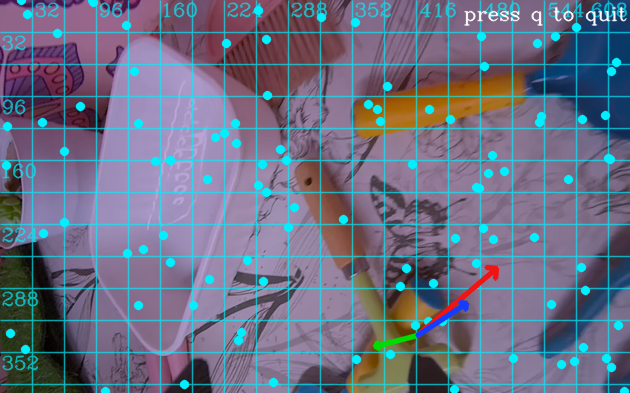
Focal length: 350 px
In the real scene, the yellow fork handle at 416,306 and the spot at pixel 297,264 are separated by 113 millimeters, point to point.
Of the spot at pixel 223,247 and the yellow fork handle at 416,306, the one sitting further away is the spot at pixel 223,247.
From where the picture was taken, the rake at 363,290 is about 240 millimeters away.
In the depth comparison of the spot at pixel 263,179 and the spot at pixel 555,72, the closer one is the spot at pixel 555,72.
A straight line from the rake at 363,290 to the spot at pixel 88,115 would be 442 millimeters long.
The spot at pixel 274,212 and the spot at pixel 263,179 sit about 42 millimeters from each other.
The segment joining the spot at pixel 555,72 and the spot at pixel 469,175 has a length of 70 millimeters.
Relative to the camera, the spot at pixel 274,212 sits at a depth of 313 millimeters.
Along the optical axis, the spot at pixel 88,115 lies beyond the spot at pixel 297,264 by 159 millimeters.
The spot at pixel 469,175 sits 224 millimeters from the camera.
